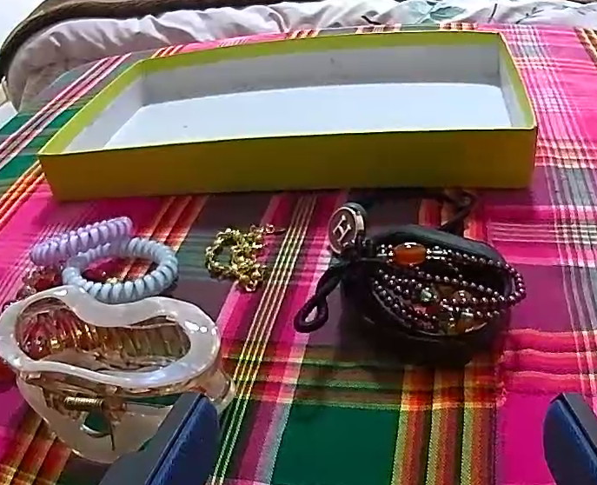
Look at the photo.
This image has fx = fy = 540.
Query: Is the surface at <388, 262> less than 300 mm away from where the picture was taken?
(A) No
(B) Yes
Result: (B) Yes
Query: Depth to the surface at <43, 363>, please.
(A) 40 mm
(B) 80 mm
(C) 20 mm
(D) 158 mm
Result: (D) 158 mm
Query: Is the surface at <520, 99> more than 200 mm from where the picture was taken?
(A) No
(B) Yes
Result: (B) Yes
